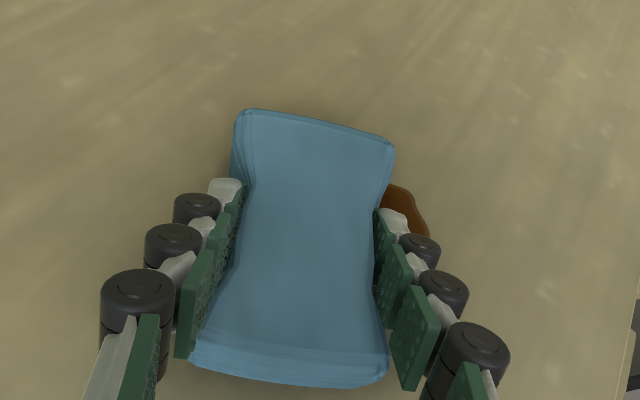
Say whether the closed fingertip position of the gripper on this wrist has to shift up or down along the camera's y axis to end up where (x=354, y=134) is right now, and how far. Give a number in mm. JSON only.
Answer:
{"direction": "up", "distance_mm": 42}

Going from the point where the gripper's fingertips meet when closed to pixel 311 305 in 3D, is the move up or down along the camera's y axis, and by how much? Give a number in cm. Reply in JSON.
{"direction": "down", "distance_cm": 1.9}

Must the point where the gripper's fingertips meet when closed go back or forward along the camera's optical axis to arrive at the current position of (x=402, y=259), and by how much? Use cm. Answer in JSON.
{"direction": "back", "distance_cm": 2.1}

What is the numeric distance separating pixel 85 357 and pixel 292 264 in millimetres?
80

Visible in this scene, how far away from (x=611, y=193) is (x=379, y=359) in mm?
186

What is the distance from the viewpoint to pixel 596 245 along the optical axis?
0.210m

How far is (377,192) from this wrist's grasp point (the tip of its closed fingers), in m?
0.035

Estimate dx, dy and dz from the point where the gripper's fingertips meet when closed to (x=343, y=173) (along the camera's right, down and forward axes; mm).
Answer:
(14, -25, 10)

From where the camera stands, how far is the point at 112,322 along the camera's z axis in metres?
0.083

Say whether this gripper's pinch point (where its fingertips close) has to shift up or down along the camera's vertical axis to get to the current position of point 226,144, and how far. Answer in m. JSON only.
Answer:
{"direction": "up", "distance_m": 0.042}

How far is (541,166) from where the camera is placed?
0.756 ft

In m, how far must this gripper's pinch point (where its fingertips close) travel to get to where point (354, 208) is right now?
0.022

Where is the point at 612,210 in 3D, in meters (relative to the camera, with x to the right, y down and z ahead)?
(0.161, 0.006, 0.225)

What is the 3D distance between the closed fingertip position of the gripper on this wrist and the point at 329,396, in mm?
58

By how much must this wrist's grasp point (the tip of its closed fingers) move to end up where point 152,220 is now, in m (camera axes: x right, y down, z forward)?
(-0.065, -0.006, 0.022)

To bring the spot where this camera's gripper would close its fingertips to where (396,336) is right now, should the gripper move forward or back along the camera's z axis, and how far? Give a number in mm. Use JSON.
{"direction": "back", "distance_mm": 31}

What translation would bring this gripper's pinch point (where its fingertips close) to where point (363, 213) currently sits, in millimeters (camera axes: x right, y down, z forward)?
(21, -10, 4)

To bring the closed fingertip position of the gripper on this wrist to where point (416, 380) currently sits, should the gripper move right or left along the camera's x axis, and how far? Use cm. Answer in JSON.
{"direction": "right", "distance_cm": 3.0}

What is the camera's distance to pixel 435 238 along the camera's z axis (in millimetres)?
194

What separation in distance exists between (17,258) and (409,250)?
14.4 centimetres
